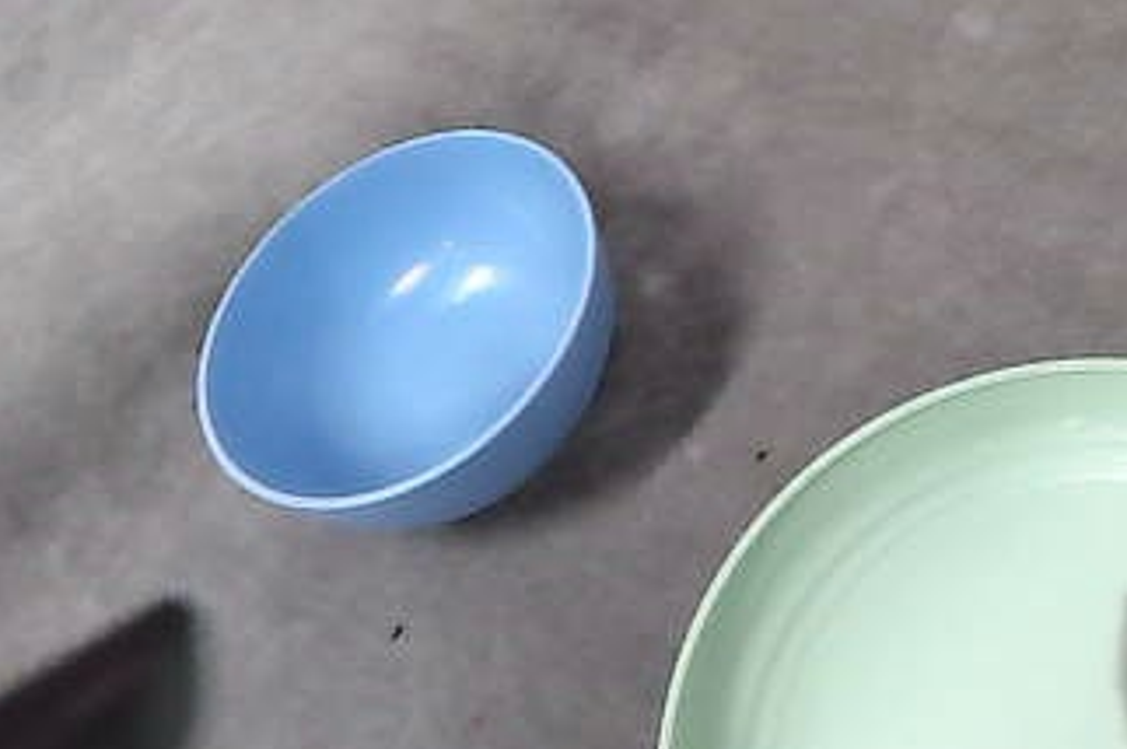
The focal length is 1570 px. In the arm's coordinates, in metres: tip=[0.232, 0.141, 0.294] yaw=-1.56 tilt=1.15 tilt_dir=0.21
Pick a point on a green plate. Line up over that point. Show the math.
Green plate: pixel (1097, 740)
Going straight down, the gripper lands: below the image
Gap right in the image ≈ -0.003 m
Gap up in the image ≈ 0.108 m
Image right, in the arm's axes = (cos(yaw), sin(yaw)) = (cos(-1.56), sin(-1.56)) = (0.011, -1.000)
Image up, in the arm's axes = (-sin(yaw), cos(yaw)) = (1.000, 0.011)
Move = gap right × image right + gap up × image up = -0.003 × (0.011, -1.000) + 0.108 × (1.000, 0.011) = (0.108, 0.004) m
Goal = tip + move = (0.232, 0.141) + (0.108, 0.004) = (0.340, 0.145) m
Distance to move = √(0.108² + 0.004²) = 0.108 m
Lined up before moving (within 0.02 m)? 0.108 ≥ 0.02, so no
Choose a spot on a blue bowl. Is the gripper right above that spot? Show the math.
Blue bowl: pixel (404, 323)
Going straight down, the gripper lands: below the image
Gap right in the image ≈ -0.199 m
Gap up in the image ≈ 0.279 m
Image right, in the arm's axes = (cos(yaw), sin(yaw)) = (cos(-1.56), sin(-1.56)) = (0.011, -1.000)
Image up, in the arm's axes = (-sin(yaw), cos(yaw)) = (1.000, 0.011)
Move = gap right × image right + gap up × image up = -0.199 × (0.011, -1.000) + 0.279 × (1.000, 0.011) = (0.277, 0.202) m
Goal = tip + move = (0.232, 0.141) + (0.277, 0.202) = (0.509, 0.343) m
Distance to move = √(0.277² + 0.202²) = 0.343 m
Lined up (within 0.02 m)? 0.343 ≥ 0.02, so no
